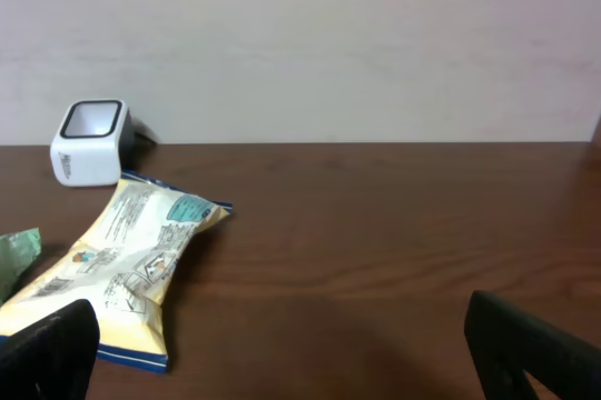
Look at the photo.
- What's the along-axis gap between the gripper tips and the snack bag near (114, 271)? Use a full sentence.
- For the fingertips to be even with the snack bag near (114, 271), the arm must advance 16 centimeters.
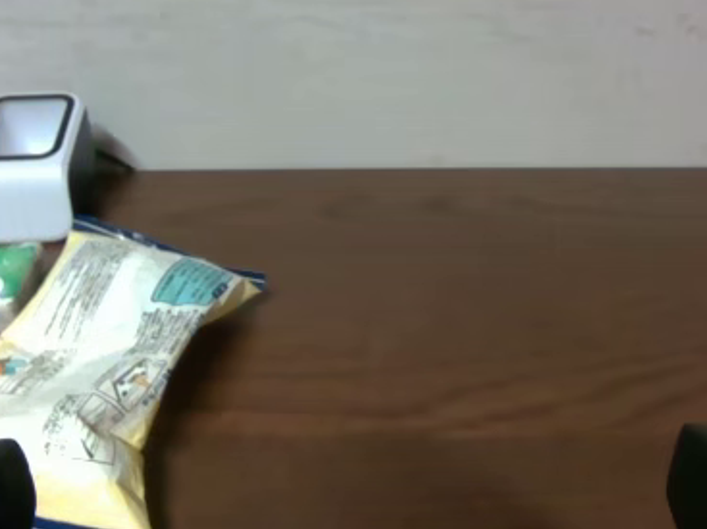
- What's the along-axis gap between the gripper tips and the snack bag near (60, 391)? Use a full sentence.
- For the fingertips to be even with the snack bag near (60, 391), the arm must advance 16 centimeters.
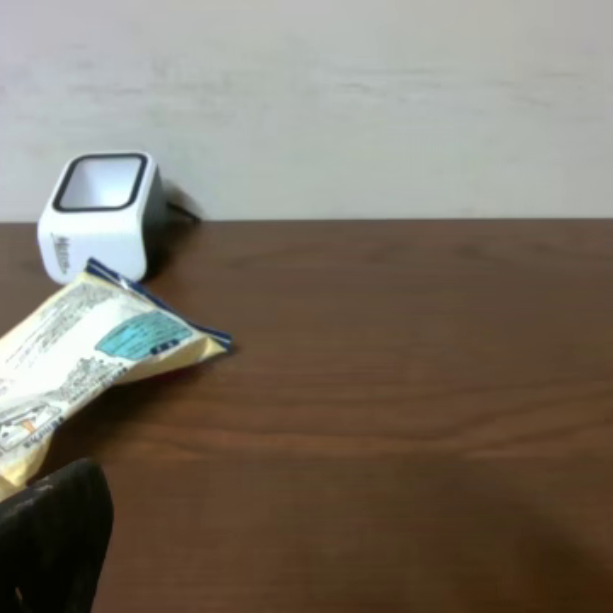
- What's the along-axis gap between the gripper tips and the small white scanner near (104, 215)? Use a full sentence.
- For the fingertips to be even with the small white scanner near (104, 215), the arm must advance 38 centimeters.
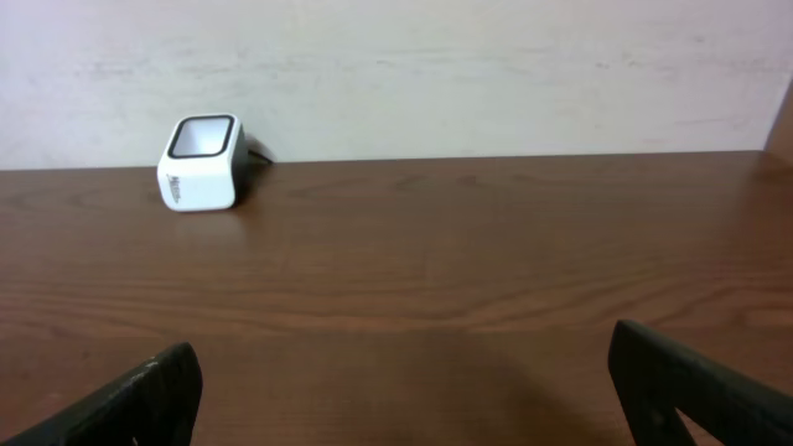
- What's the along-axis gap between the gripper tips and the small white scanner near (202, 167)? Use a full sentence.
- For the fingertips to be even with the small white scanner near (202, 167), the arm must advance 38 centimeters.
